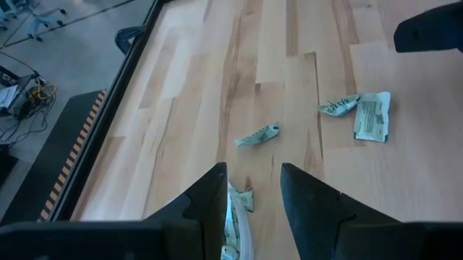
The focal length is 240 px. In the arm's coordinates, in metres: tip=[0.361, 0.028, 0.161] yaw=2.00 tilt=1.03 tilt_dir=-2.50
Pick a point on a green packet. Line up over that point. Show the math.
Green packet: at (372, 116)
Spot straight below the gripper: (297, 242)
Error right in the image ≈ 0.101 m
Error up in the image ≈ 0.117 m
Image right, in the arm's axes = (cos(yaw), sin(yaw)) = (cos(2.00), sin(2.00)) = (-0.416, 0.909)
Image up, in the arm's axes = (-sin(yaw), cos(yaw)) = (-0.909, -0.416)
Move = error right * image right + error up * image up = 0.101 * (-0.416, 0.909) + 0.117 * (-0.909, -0.416) = (-0.148, 0.043) m
Goal = tip + move = (0.361, 0.028) + (-0.148, 0.043) = (0.213, 0.071) m
Distance to move = sqrt((-0.148)^2 + 0.043^2) = 0.154 m
Lined up to begin with (within 0.02 m)? 0.154 >= 0.02, so no
